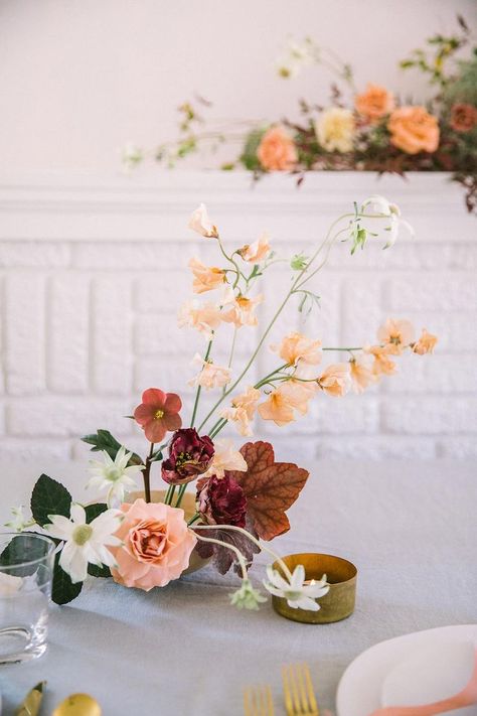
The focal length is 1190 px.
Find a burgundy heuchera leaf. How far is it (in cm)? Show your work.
Position in the image: (269, 488)
Opposite edges: (262, 441), (275, 536)
Size in pixels = √((275 - 262)² + (536 - 441)²) = 96 px
Actual size ≈ 8.7 cm
Depth = focal length × actual size / size in pixels = 1190 × 8.7 / 96 = 107.8 cm
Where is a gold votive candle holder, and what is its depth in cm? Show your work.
Position in the image: (329, 600)
Opposite edges: (275, 609), (356, 572)
Size in pixels = √((356 - 275)² + (609 - 572)²) = 89 px
Actual size ≈ 8.0 cm
Depth = focal length × actual size / size in pixels = 1190 × 8.0 / 89 = 107.0 cm
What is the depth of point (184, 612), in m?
1.076
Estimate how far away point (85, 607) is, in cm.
107.6
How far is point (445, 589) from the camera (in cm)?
114.0
